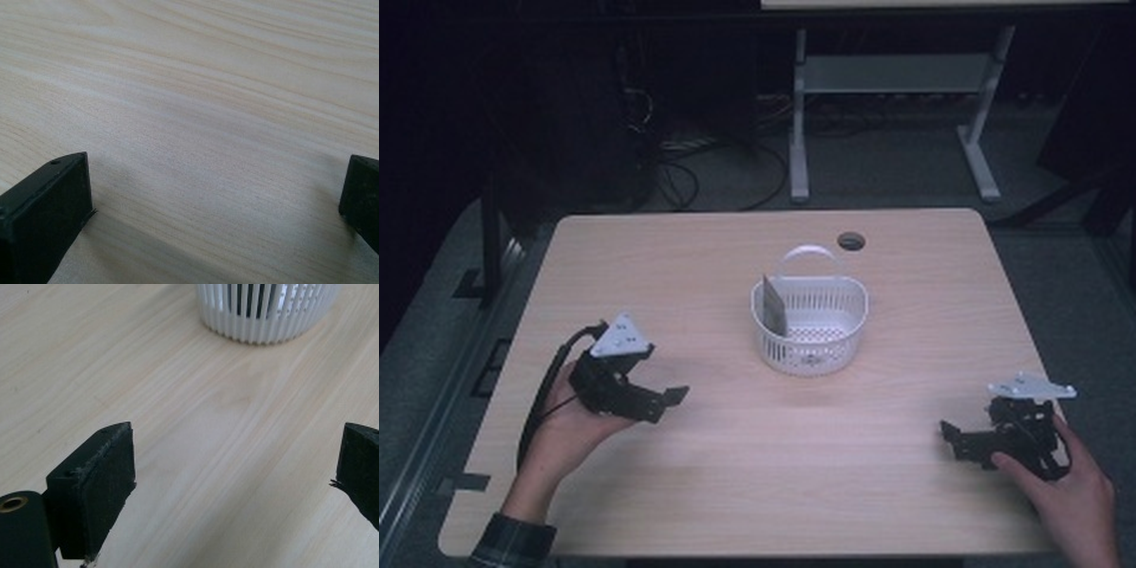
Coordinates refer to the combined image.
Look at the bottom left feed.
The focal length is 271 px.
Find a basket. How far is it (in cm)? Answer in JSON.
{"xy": [266, 304], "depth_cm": 20.1}
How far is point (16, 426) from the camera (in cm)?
21.2
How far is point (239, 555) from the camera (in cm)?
16.1
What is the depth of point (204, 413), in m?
0.211
